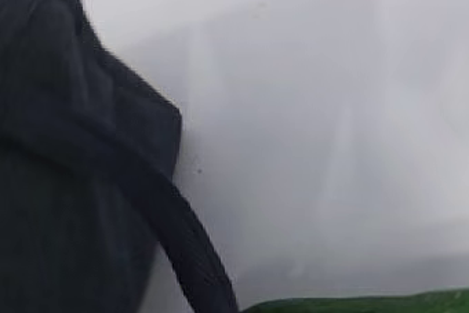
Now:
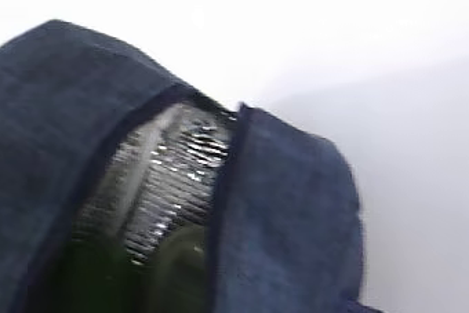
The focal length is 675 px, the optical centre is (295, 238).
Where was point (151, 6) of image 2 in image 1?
out of view
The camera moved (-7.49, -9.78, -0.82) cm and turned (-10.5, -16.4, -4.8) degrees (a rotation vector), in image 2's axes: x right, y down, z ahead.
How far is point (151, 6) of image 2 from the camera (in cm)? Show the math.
Same point in image 1: out of view, so can't triangulate
Depth by eye ≈ 56.3 cm
